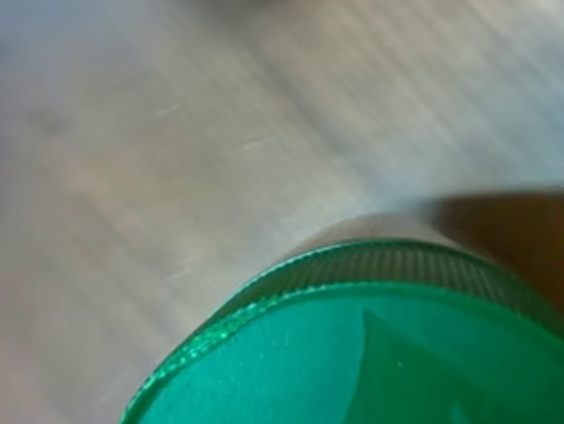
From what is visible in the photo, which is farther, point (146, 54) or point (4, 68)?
point (4, 68)

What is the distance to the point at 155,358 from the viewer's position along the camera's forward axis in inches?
9.92

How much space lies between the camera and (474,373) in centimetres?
5.8

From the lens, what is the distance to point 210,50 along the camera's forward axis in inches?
8.17

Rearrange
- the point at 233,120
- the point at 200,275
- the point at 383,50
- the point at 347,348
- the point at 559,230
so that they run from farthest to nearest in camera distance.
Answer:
1. the point at 200,275
2. the point at 233,120
3. the point at 383,50
4. the point at 559,230
5. the point at 347,348

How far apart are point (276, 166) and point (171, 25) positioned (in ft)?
0.218

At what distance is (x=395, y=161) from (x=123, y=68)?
0.124 meters

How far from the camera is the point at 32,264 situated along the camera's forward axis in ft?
0.994

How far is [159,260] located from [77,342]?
0.079m

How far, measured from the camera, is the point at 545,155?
0.139 meters

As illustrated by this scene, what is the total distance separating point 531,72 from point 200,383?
11.6cm

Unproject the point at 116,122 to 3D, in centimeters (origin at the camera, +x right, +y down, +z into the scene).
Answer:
(-6.4, -3.5, 24.6)

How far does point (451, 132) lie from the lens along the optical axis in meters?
0.155

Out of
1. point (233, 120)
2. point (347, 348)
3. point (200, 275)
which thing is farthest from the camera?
point (200, 275)

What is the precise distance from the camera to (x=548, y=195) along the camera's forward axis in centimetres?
13.9

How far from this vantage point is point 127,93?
0.783 ft

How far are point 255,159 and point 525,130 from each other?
9.2cm

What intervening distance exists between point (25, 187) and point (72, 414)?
0.113 m

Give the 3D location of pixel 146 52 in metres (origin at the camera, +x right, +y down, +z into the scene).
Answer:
(-0.048, -0.058, 0.228)

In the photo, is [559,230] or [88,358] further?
[88,358]

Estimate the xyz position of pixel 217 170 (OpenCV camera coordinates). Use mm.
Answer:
(-22, -15, 213)

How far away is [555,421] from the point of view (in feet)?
0.184

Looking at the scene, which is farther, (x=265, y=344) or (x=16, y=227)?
(x=16, y=227)
